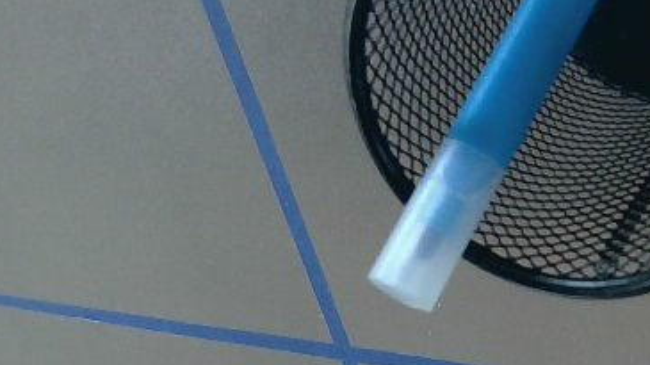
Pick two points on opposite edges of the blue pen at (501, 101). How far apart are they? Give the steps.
True size ≈ 1.5 cm
Edges: (474, 87), (533, 118)
Apparent size = sqrt((533 - 474)^2 + (118 - 87)^2) = 67 px
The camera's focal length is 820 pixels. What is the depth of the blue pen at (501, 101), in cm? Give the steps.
Depth = focal length * true size / apparent size = 820 * 1.5 / 67 = 18.4 cm
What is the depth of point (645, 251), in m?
0.180
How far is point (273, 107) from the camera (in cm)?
34.1
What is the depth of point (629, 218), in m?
0.197
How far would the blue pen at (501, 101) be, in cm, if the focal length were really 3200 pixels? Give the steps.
Depth = focal length * true size / apparent size = 3200 * 1.5 / 67 = 71.6 cm
